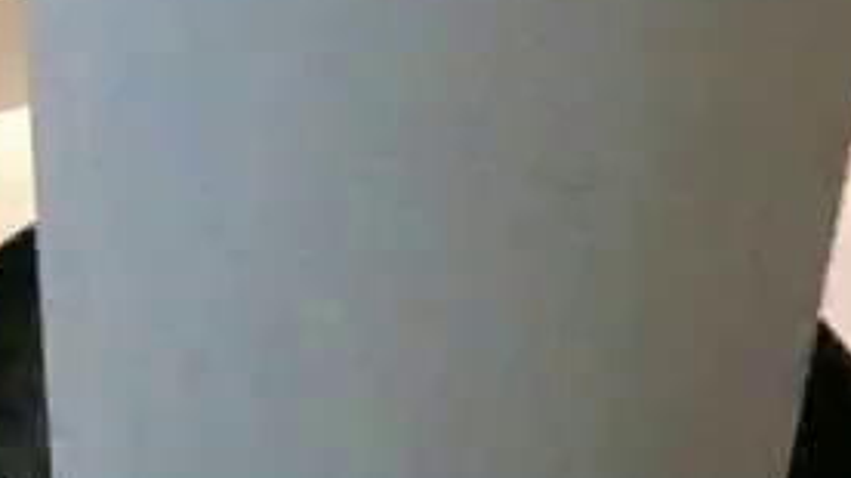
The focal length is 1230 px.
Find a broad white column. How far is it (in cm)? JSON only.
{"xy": [497, 124], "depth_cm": 5.6}
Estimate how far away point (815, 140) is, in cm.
6.1
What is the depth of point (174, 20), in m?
0.058
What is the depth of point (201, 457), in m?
0.064
